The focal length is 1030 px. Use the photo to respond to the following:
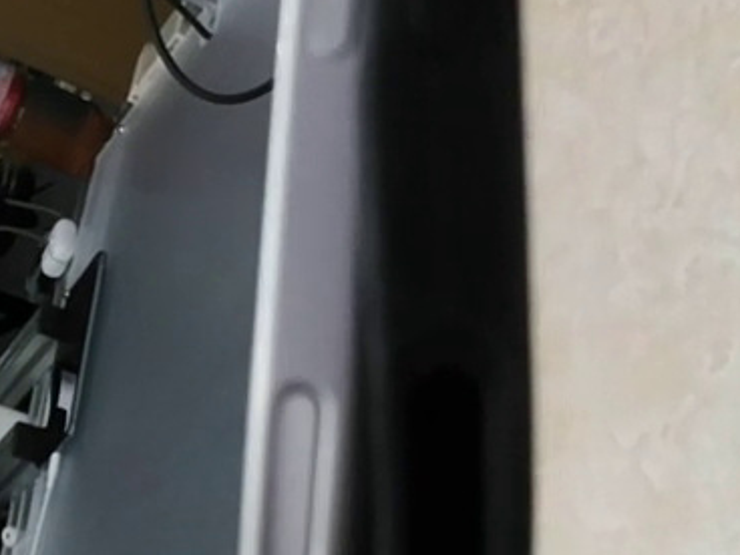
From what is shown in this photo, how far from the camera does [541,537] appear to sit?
291mm

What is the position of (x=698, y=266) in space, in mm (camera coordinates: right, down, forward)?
(91, -3, 275)

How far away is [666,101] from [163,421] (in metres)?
0.363

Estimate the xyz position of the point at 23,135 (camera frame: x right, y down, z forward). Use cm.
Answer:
(-33.9, -13.6, 96.8)

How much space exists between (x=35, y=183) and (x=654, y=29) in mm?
3329

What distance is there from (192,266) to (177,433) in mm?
121

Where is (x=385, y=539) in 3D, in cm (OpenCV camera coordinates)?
(0.1, 1.8, 7.0)

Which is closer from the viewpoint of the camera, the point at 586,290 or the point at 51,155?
the point at 586,290

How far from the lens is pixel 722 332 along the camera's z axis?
26.0 centimetres

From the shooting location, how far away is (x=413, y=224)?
0.221ft

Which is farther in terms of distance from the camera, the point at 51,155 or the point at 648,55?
the point at 51,155

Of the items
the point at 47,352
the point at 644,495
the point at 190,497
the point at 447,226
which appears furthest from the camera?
the point at 47,352

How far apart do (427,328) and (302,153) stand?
0.047 ft

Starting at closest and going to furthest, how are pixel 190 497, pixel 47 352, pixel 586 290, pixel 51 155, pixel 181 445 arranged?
pixel 586 290 < pixel 190 497 < pixel 181 445 < pixel 47 352 < pixel 51 155

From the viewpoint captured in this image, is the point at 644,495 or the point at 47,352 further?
the point at 47,352

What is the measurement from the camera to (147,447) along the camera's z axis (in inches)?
22.99

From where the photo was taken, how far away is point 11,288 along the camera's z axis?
3.786 m

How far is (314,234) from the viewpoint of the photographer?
69 mm

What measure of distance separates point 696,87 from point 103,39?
5.052 feet

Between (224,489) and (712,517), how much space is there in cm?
28.0

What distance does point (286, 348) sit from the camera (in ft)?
0.231

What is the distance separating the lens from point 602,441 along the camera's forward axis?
11.18 inches

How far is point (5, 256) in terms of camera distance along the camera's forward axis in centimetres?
369.2
